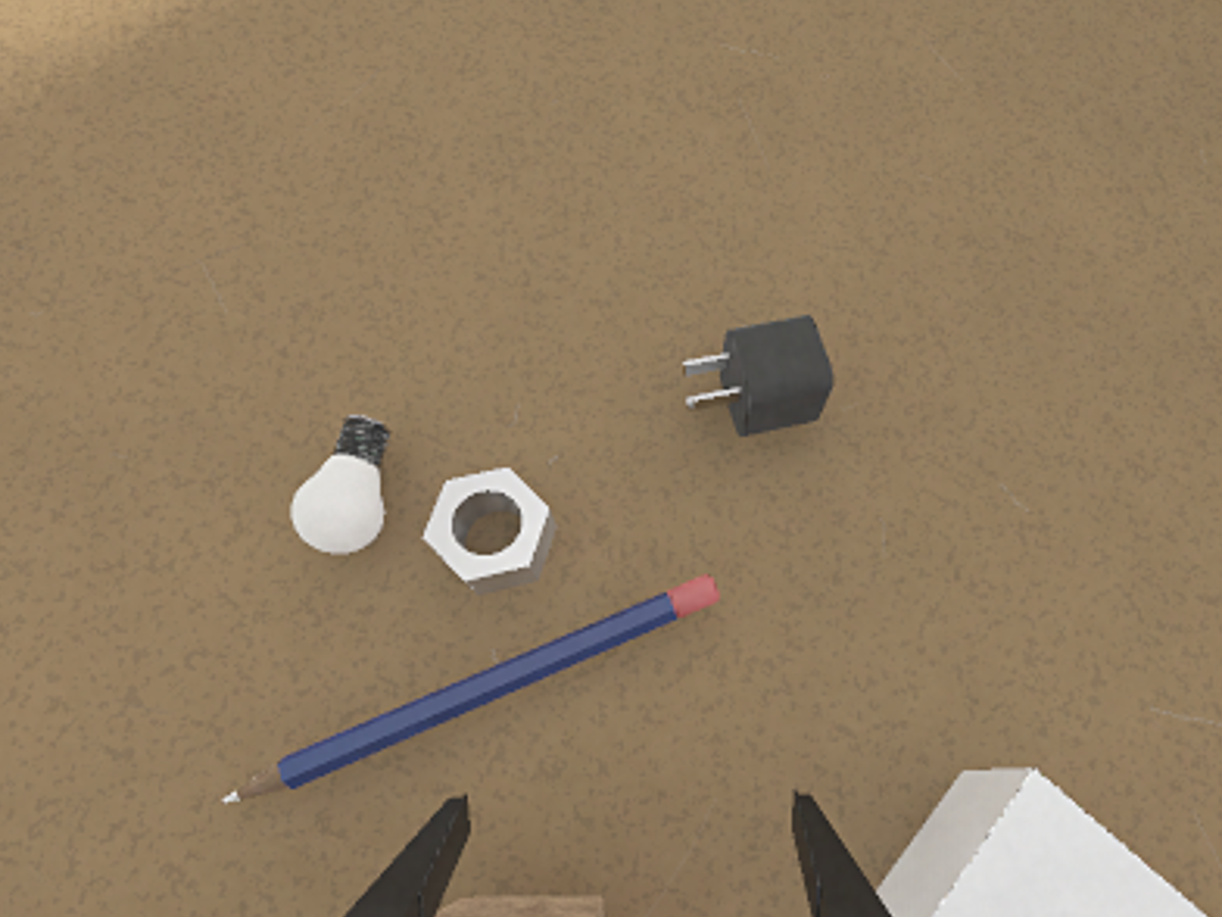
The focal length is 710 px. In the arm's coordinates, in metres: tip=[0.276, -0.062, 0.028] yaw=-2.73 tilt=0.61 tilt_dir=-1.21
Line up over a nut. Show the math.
Nut: pixel (478, 503)
Where the gripper would land if lowered vertically: (637, 804)
Gap right in the picture ≈ -0.050 m
Gap up in the picture ≈ 0.087 m
Picture right, in the arm's axes = (cos(yaw), sin(yaw)) = (cos(-2.73), sin(-2.73)) = (-0.916, -0.400)
Picture up, in the arm's axes = (-sin(yaw), cos(yaw)) = (0.400, -0.916)
Move = gap right × picture right + gap up × picture up = -0.050 × (-0.916, -0.400) + 0.087 × (0.400, -0.916) = (0.081, -0.060) m
Target = tip + move = (0.276, -0.062) + (0.081, -0.060) = (0.357, -0.122) m
Length of the move = √(0.081² + (-0.060)²) = 0.101 m
Already lined up (within 0.02 m)? 0.101 ≥ 0.02, so no
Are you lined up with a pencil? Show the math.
Pencil: pixel (481, 687)
Where the gripper would land if lowered vertically: (637, 804)
Gap right in the picture ≈ -0.045 m
Gap up in the picture ≈ 0.032 m
Picture right, in the arm's axes = (cos(yaw), sin(yaw)) = (cos(-2.73), sin(-2.73)) = (-0.916, -0.400)
Picture up, in the arm's axes = (-sin(yaw), cos(yaw)) = (0.400, -0.916)
Move = gap right × picture right + gap up × picture up = -0.045 × (-0.916, -0.400) + 0.032 × (0.400, -0.916) = (0.054, -0.011) m
Target = tip + move = (0.276, -0.062) + (0.054, -0.011) = (0.330, -0.073) m
Length of the move = √(0.054² + (-0.011)²) = 0.055 m
Lined up (within 0.02 m)? 0.055 ≥ 0.02, so no
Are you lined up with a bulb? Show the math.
Bulb: pixel (344, 491)
Where the gripper would land if lowered vertically: (637, 804)
Gap right in the picture ≈ -0.085 m
Gap up in the picture ≈ 0.085 m
Picture right, in the arm's axes = (cos(yaw), sin(yaw)) = (cos(-2.73), sin(-2.73)) = (-0.916, -0.400)
Picture up, in the arm's axes = (-sin(yaw), cos(yaw)) = (0.400, -0.916)
Move = gap right × picture right + gap up × picture up = -0.085 × (-0.916, -0.400) + 0.085 × (0.400, -0.916) = (0.112, -0.044) m
Target = tip + move = (0.276, -0.062) + (0.112, -0.044) = (0.388, -0.106) m
Length of the move = √(0.112² + (-0.044)²) = 0.120 m
Lined up (within 0.02 m)? 0.120 ≥ 0.02, so no
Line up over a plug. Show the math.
Plug: pixel (768, 375)
Where the gripper would land if lowered vertically: (637, 804)
Gap right in the picture ≈ 0.037 m
Gap up in the picture ≈ 0.122 m
Picture right, in the arm's axes = (cos(yaw), sin(yaw)) = (cos(-2.73), sin(-2.73)) = (-0.916, -0.400)
Picture up, in the arm's axes = (-sin(yaw), cos(yaw)) = (0.400, -0.916)
Move = gap right × picture right + gap up × picture up = 0.037 × (-0.916, -0.400) + 0.122 × (0.400, -0.916) = (0.015, -0.127) m
Target = tip + move = (0.276, -0.062) + (0.015, -0.127) = (0.291, -0.189) m
Length of the move = √(0.015² + (-0.127)²) = 0.128 m
Already lined up (within 0.02 m)? 0.128 ≥ 0.02, so no
